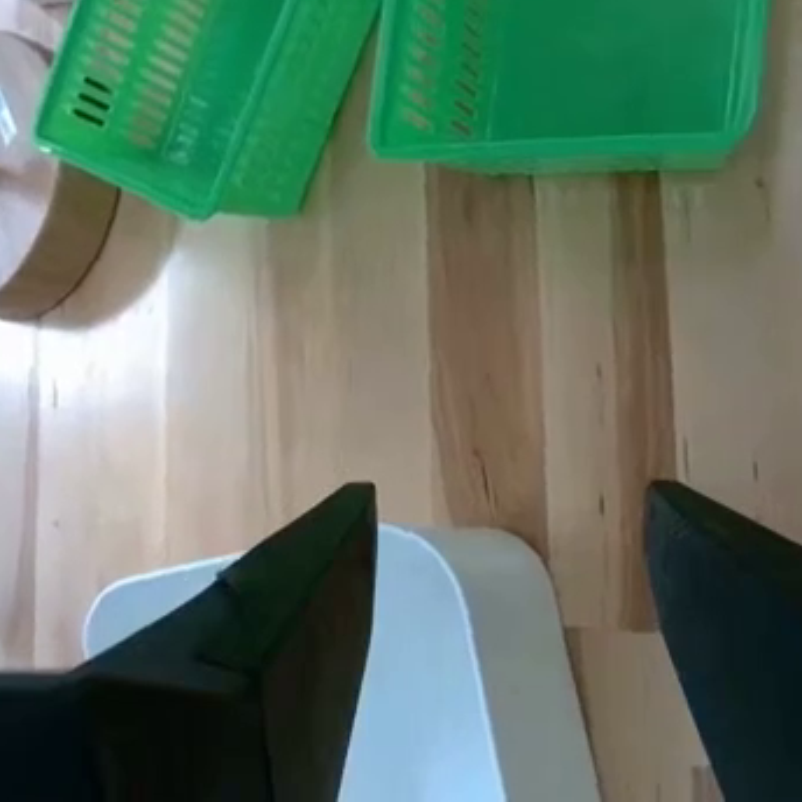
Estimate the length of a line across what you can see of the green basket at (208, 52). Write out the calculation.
True size ~ 11.7 cm
Edge pixels: (76, 12), (336, 109)
Size in pixels = sqrt((336 - 76)**2 + (109 - 12)**2) = 278 px
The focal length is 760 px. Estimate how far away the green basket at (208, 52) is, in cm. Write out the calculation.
Distance = focal length * true size / size in pixels = 760 * 11.7 / 278 = 32.0 cm
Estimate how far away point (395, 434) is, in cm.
29.3
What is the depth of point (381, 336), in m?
0.299
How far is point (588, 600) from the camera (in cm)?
25.6
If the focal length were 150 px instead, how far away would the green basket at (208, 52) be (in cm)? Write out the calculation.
Distance = focal length * true size / size in pixels = 150 * 11.7 / 278 = 6.3 cm
